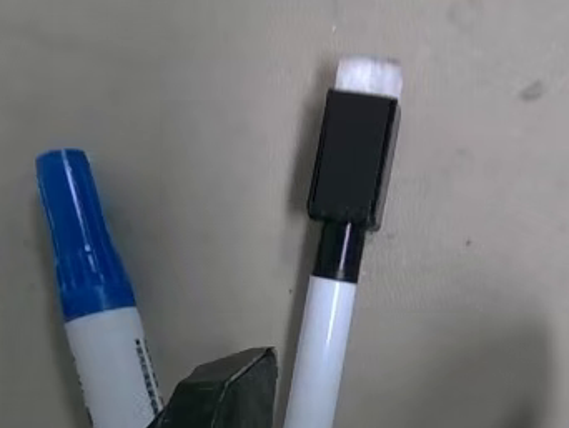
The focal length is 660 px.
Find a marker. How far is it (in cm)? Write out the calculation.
Position in the image: (103, 327)
Edge pixels: (64, 314), (133, 296)
Span in the image = sqrt((133 - 64)^2 + (314 - 296)^2) = 71 px
Physical span ≈ 1.2 cm
Distance = focal length * physical span / span in the image = 660 * 1.2 / 71 = 11.2 cm
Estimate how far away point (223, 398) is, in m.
0.078
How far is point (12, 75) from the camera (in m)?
0.127
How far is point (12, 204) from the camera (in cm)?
12.8
